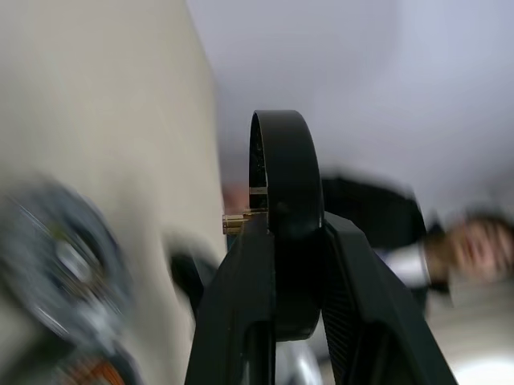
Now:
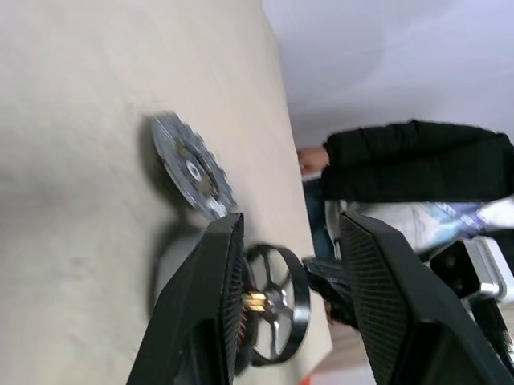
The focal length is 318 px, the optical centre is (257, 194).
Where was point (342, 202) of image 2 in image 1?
hidden
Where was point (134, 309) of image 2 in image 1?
out of view
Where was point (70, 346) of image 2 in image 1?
out of view
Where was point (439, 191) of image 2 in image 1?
hidden
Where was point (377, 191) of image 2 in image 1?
hidden
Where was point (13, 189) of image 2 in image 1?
out of view
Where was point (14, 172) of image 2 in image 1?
out of view
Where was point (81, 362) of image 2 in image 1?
out of view
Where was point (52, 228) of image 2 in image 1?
out of view
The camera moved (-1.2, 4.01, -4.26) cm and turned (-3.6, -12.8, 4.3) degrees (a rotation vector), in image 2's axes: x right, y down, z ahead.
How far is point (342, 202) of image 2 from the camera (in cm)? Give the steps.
In image 1: hidden, so can't triangulate
Estimated depth ≈ 96.2 cm
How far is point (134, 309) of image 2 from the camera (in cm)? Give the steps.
In image 1: out of view, so can't triangulate
Estimated depth ≈ 15.9 cm
